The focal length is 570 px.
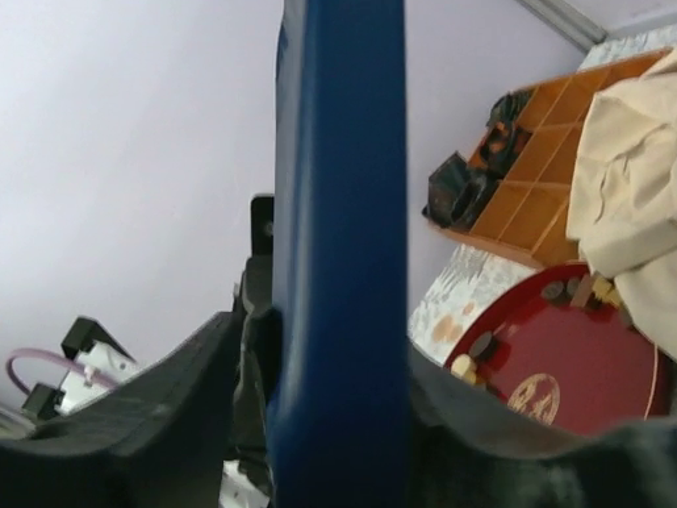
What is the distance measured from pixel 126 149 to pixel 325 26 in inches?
33.78

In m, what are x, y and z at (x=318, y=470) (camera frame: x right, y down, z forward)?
(-0.003, 0.026, 0.069)

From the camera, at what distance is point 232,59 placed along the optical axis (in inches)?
33.62

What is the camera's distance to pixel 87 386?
44.5cm

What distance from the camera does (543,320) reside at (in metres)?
0.613

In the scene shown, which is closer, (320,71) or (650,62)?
(320,71)

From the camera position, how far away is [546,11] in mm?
896

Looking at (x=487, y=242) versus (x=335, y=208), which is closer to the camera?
(x=335, y=208)

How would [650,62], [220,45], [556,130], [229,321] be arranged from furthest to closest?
1. [220,45]
2. [556,130]
3. [650,62]
4. [229,321]

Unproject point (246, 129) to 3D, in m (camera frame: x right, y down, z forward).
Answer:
(-0.145, -0.193, 0.879)

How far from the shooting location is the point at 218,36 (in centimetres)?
84.4

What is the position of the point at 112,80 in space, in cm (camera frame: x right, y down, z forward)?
(-34.2, -26.1, 83.3)

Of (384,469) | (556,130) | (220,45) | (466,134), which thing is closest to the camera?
(384,469)

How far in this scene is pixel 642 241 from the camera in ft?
1.498

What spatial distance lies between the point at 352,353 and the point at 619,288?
46.4cm

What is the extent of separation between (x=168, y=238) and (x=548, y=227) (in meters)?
0.564

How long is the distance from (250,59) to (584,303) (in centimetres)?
58.8

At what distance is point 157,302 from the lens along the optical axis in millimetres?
911

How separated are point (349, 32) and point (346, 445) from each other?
52 millimetres

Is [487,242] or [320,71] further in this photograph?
[487,242]

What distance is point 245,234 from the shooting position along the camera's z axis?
35.88 inches

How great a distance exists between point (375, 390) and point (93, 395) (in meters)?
0.435

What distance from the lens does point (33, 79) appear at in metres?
0.816
